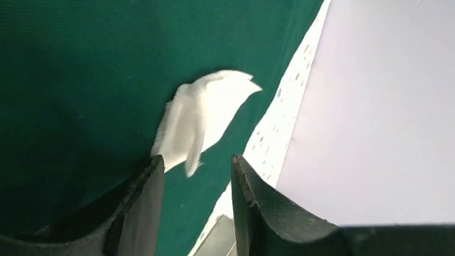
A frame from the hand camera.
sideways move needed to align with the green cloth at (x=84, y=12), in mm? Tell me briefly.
From here, 27 millimeters left.

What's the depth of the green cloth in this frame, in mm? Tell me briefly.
Looks like 85 millimeters.

